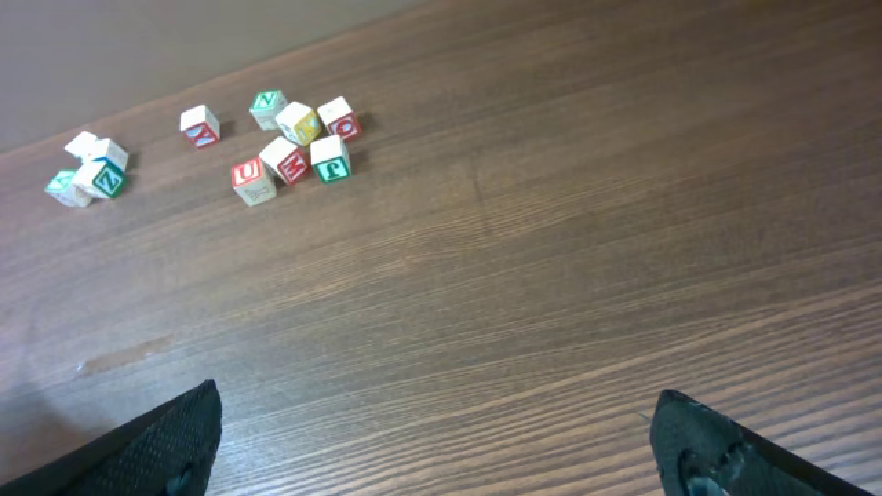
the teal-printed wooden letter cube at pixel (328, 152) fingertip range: 368 mm
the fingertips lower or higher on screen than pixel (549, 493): higher
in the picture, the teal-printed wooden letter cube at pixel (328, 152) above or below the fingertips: above
